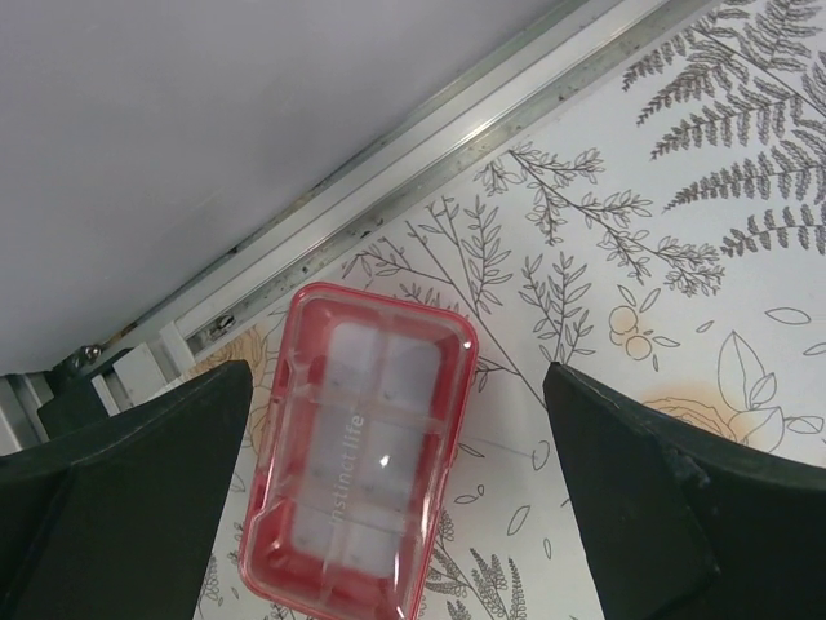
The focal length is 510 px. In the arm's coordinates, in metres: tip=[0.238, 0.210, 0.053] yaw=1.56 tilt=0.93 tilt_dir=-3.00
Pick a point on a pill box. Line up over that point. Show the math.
Pill box: at (374, 371)
Going straight down, the gripper lands at: (419, 367)
Offset right in the image ~ -0.017 m
Offset up in the image ~ -0.002 m
Image right, in the arm's axes = (cos(yaw), sin(yaw)) = (cos(1.56), sin(1.56)) = (0.011, 1.000)
Image up, in the arm's axes = (-sin(yaw), cos(yaw)) = (-1.000, 0.011)
Move = offset right * image right + offset up * image up = -0.017 * (0.011, 1.000) + (-0.002) * (-1.000, 0.011) = (0.002, -0.017) m
Target = tip + move = (0.238, 0.210) + (0.002, -0.017) = (0.240, 0.193) m
Length of the move = sqrt(0.002**2 + (-0.017)**2) = 0.017 m
Lined up before moving (within 0.02 m)? 0.017 < 0.02, so yes
